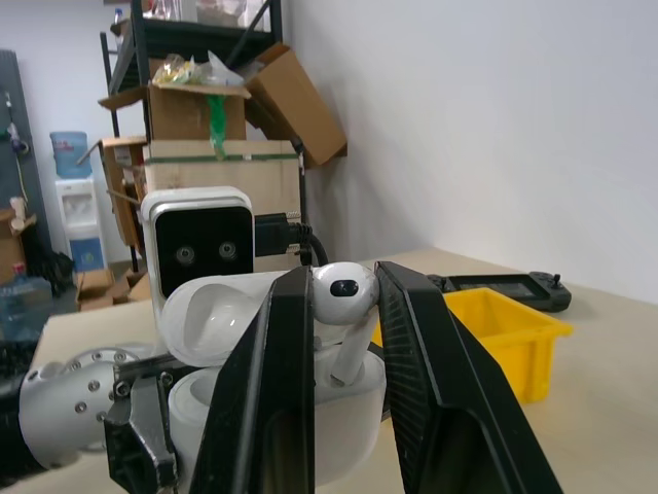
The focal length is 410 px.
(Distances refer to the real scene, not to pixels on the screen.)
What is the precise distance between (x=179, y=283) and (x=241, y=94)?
966 mm

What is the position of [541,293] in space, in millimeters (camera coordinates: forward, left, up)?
(629, -341, -73)

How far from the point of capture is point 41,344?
23.60 inches

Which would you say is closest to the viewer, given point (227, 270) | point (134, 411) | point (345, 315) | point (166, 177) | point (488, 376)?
point (488, 376)

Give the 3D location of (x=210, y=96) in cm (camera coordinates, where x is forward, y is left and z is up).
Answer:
(104.6, 29.2, 39.0)

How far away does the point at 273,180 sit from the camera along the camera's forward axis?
1.105 meters

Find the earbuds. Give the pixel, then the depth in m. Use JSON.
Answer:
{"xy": [346, 291], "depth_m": 0.092}

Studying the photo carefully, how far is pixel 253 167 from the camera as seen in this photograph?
42.20 inches

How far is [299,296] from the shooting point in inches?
3.02

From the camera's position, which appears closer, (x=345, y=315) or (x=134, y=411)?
(x=345, y=315)

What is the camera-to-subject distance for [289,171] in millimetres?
1122

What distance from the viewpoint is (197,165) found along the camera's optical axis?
1010mm

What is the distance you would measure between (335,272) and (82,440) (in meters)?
0.197

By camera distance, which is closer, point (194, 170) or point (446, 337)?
point (446, 337)

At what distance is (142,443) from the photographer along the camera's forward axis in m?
0.108

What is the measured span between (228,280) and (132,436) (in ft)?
0.168

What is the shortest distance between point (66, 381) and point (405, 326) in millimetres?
214

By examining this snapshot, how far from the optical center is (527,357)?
36.1cm
